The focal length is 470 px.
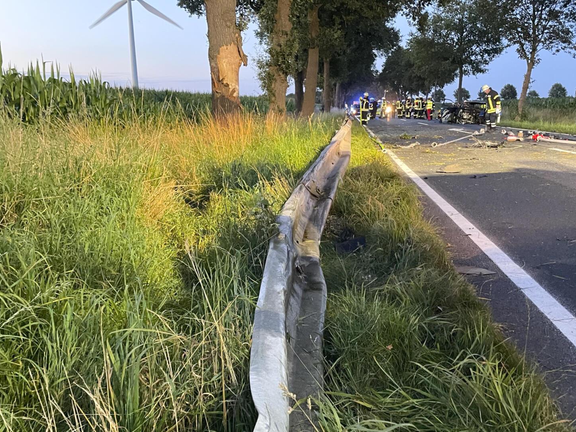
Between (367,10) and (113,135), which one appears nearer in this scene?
(113,135)

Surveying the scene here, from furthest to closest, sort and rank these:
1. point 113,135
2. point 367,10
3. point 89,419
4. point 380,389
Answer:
point 367,10 → point 113,135 → point 380,389 → point 89,419

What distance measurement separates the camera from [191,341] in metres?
1.90

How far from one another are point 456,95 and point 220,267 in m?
51.8

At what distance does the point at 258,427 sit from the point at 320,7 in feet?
69.3

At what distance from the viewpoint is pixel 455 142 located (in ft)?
46.6

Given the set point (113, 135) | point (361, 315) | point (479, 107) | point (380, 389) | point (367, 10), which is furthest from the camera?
point (479, 107)

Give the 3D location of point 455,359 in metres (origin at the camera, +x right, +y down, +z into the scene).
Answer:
(0.75, 0.64, 2.08)

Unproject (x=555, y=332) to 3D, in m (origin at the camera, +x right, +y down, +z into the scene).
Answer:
(1.47, 0.64, 2.53)

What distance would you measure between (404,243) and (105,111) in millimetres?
5845

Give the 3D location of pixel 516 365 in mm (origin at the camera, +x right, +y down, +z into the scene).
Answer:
(1000, 653, 2025)

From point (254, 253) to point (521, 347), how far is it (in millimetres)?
1546

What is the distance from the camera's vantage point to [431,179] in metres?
7.75

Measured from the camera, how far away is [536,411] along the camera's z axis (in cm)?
170

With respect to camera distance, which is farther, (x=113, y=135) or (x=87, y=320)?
(x=113, y=135)

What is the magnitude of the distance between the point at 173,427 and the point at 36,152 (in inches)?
114

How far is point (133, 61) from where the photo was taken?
69.8 feet

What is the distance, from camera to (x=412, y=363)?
2.02 m

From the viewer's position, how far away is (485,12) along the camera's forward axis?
98.1 ft

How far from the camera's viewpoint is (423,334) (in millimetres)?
2337

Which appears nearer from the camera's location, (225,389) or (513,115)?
(225,389)

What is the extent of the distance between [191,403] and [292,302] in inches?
26.3

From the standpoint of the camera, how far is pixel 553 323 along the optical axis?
2.62m
